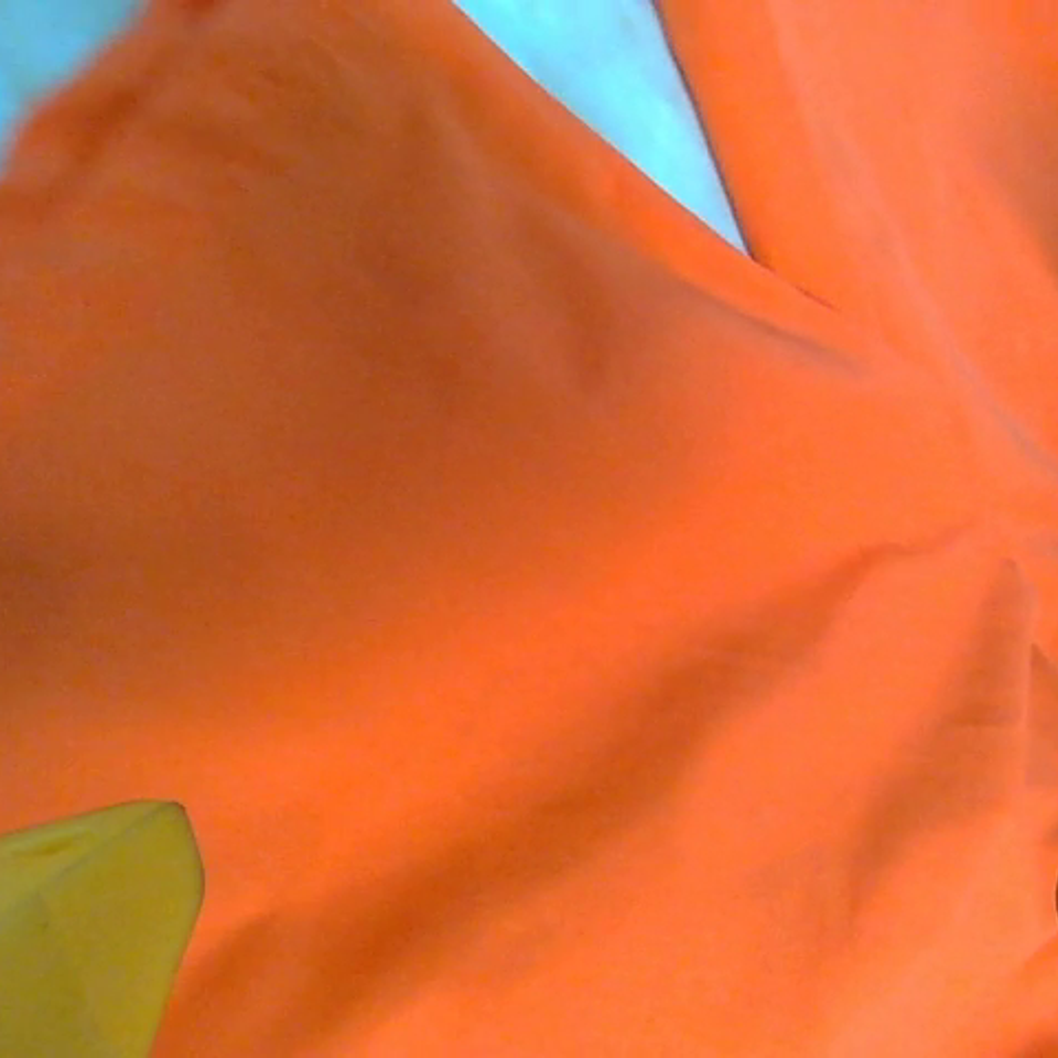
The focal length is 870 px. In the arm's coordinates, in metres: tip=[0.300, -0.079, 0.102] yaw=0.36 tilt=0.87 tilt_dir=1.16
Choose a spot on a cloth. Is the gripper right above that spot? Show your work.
Cloth: at (527, 552)
Going straight down, the gripper lands at: (328, 763)
Offset right in the picture ≈ 0.041 m
Offset up in the picture ≈ 0.043 m
Picture right, in the arm's axes = (cos(yaw), sin(yaw)) = (cos(0.36), sin(0.36)) = (0.936, 0.352)
Picture up, in the arm's axes = (-sin(yaw), cos(yaw)) = (-0.352, 0.936)
Move = offset right × picture right + offset up × picture up = 0.041 × (0.936, 0.352) + 0.043 × (-0.352, 0.936) = (0.023, 0.055) m
Goal = tip + move = (0.300, -0.079) + (0.023, 0.055) = (0.323, -0.024) m
Distance to move = √(0.023² + 0.055²) = 0.060 m
Lined up (within 0.02 m)? 0.060 ≥ 0.02, so no
